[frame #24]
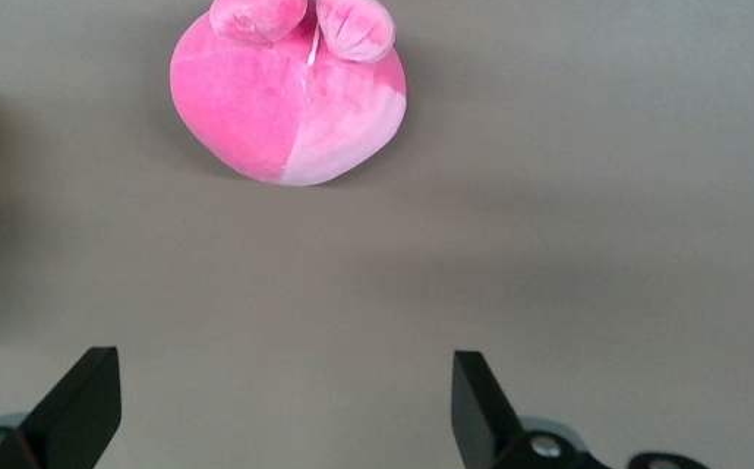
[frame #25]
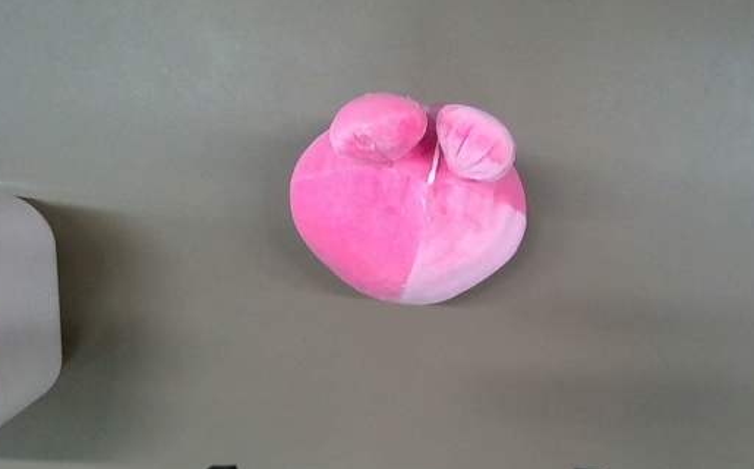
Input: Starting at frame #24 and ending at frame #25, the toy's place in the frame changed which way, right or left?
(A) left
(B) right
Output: B
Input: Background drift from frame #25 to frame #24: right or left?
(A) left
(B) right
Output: A
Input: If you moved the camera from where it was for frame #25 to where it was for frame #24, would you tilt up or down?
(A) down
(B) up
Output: A
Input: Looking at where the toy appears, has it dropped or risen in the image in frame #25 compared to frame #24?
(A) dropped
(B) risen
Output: A
